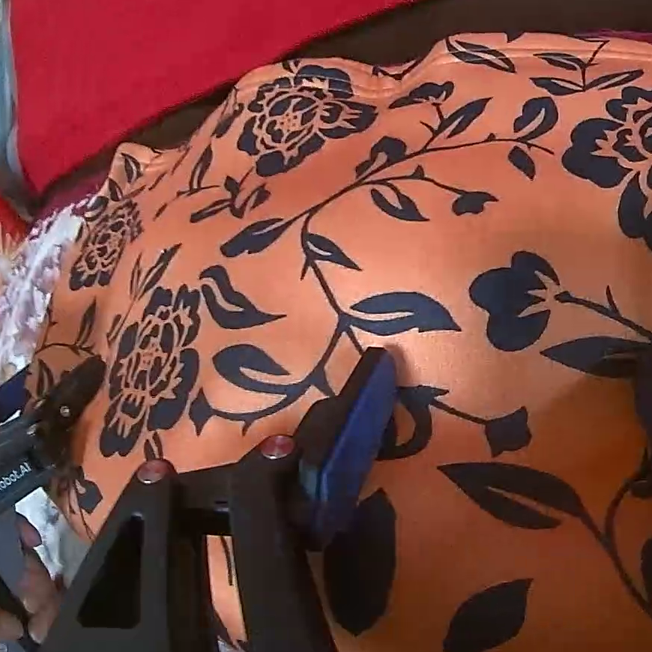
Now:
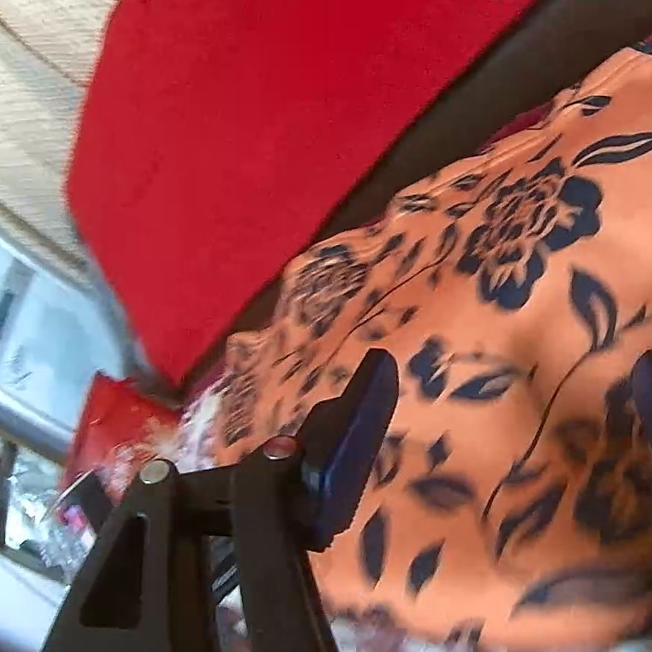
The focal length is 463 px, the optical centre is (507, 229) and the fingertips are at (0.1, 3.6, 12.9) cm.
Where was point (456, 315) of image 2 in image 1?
[574, 235]
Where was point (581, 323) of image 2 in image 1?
out of view
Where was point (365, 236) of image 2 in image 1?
[375, 75]
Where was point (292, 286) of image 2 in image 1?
[243, 99]
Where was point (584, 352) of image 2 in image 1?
out of view
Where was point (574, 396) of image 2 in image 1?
out of view
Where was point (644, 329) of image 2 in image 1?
out of view
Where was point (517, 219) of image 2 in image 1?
out of view
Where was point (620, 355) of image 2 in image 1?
out of view
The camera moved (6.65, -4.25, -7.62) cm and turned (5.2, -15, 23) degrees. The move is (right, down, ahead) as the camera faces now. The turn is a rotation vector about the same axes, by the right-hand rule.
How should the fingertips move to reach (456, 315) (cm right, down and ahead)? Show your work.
Same point in image 1: (574, 235)
Lens distortion: small
Without the rotation = (574, 235) rotated by (-5.2, 15, -23) degrees = (708, 224)
Parallax in x = 708 − 456 = 252 px
Pixels from centre = 708 − 507 = 201 px
Depth = (focal length × move right − pixels from centre × move ahead) ÷ parallax = (463 × 6.65 − 201 × (-7.62)) ÷ 252 = (3078.95 − (-1531.62)) ÷ 252 = 4610.57 ÷ 252 = 18.3 cm
Right of the camera = (x − centre x) × depth ÷ focal length = (456 − 507) × 18.3 ÷ 463 = -2.0 cm
Down from the camera = (y − centre y) × depth ÷ focal length = (315 − 229) × 18.3 ÷ 463 = 3.4 cm
From the fingertips = (right, down, depth) − fingertips = (-2.0, 3.4, 18.3) − (0.1, 3.6, 12.9) = (-2.1, -0.2, 5.4) cm
If I closed now, would that point be between the fingertips? no
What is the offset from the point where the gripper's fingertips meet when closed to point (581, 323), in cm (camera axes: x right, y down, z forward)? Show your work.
Same point in image 1: out of view, so can't triangulate
Depth ≈ 15.3 cm
Right of the camera = (x − centre x) × depth ÷ focal length = (581 − 507) × 15.3 ÷ 463 = 2.4 cm
Down from the camera = (y − centre y) × depth ÷ focal length = (323 − 229) × 15.3 ÷ 463 = 3.1 cm
From the fingertips = (right, down, depth) − fingertips = (2.4, 3.1, 15.3) − (0.1, 3.6, 12.9) = (2.3, -0.5, 2.4) cm
If I closed now, would that point be between the fingertips? no
